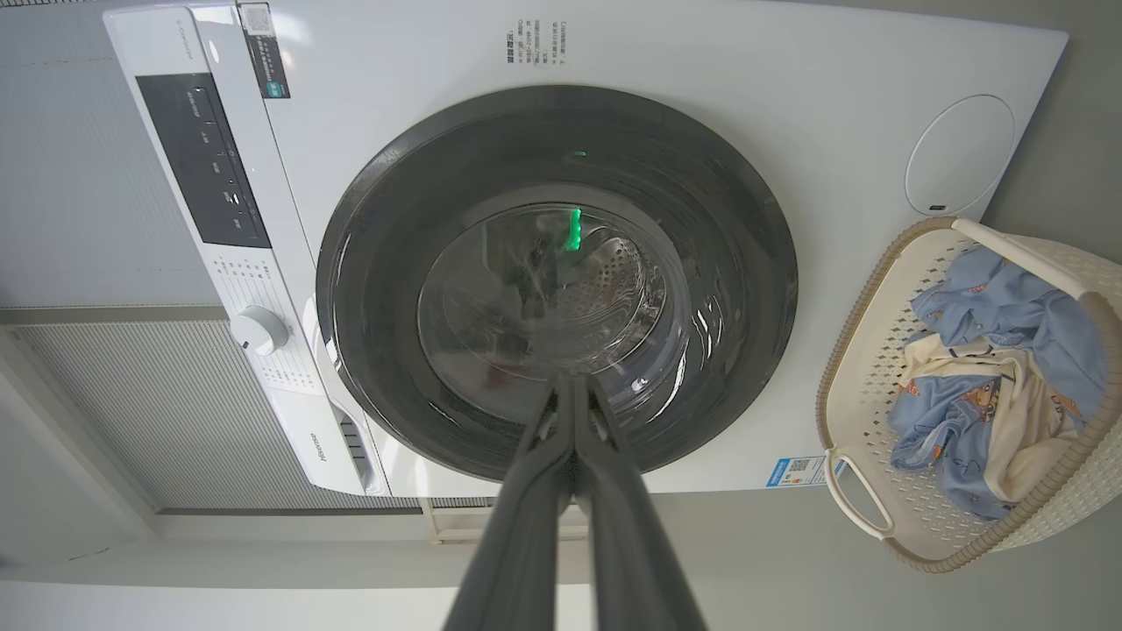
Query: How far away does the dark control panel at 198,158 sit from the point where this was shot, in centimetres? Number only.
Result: 35.9
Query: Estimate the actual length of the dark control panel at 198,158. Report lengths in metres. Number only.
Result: 0.146
